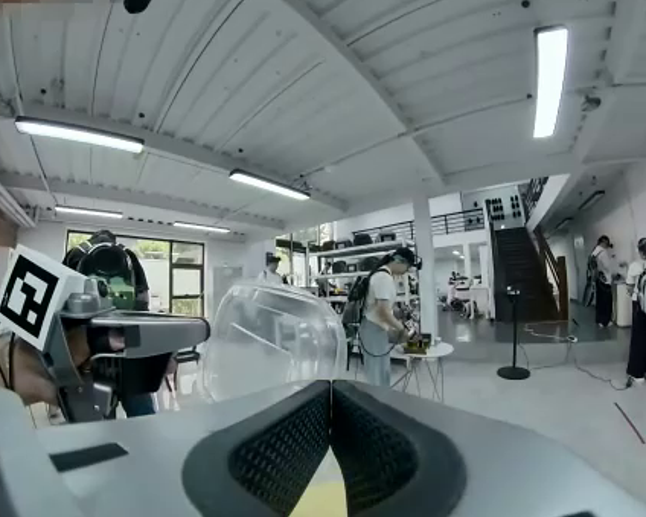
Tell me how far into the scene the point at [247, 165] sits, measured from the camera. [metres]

2.98 meters.

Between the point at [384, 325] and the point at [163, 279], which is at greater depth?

The point at [163, 279].

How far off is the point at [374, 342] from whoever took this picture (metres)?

1.79 meters.

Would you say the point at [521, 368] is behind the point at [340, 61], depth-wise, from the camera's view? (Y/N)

Y.

